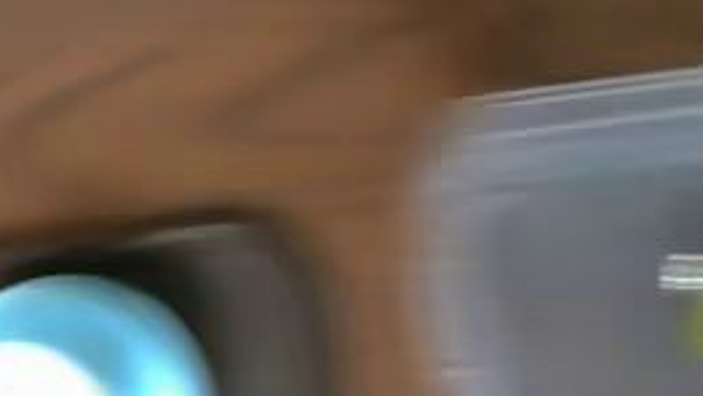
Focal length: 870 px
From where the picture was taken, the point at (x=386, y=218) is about 40.2cm away.
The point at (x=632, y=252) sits 39.1cm from the camera.
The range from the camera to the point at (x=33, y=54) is 42.5cm.
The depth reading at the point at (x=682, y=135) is 38.9cm.
